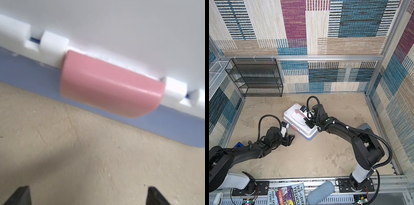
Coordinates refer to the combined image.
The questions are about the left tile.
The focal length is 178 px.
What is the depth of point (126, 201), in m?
0.139
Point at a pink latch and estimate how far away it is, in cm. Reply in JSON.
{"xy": [111, 88], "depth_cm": 8.0}
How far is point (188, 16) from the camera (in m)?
0.063
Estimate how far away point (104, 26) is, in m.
0.073
